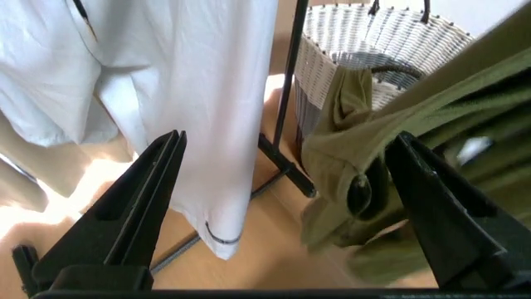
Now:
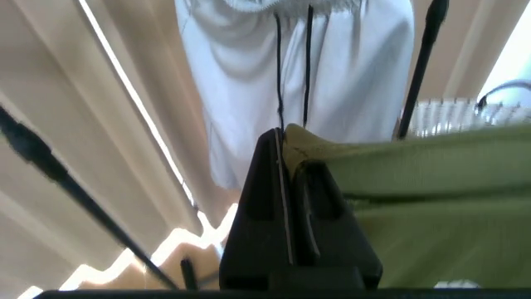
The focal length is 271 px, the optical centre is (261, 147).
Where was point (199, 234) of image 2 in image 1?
[40, 208]
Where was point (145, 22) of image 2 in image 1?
out of view
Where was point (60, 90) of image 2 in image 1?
out of view
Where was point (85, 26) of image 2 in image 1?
out of view
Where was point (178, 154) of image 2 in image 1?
out of view
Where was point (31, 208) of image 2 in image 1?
out of view
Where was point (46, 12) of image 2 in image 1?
out of view
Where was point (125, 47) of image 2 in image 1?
out of view
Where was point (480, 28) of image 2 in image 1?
out of view
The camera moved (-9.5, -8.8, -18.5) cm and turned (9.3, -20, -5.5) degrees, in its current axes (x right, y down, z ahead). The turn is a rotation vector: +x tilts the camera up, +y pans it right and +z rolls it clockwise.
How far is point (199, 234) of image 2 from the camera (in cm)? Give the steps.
Same point in image 1: (40, 208)
Lens distortion: small
With the camera's turn undone = (40, 208) rotated by (-9.3, 20, 5.5) degrees = (156, 226)
Disparity in x = 156 - 199 = -43 px
Pixels from centre = 156 - 261 = -105 px
Depth = (focal length * move right - pixels from centre * move ahead) / disparity = (271 * (-9.5) - (-105) * (-18.5)) / (-43) = (-2574.5 - 1942.5) / (-43) = -4517 / (-43) = 105.0 cm
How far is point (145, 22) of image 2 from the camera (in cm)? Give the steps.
Same point in image 1: out of view, so can't triangulate
Depth ≈ 55.2 cm
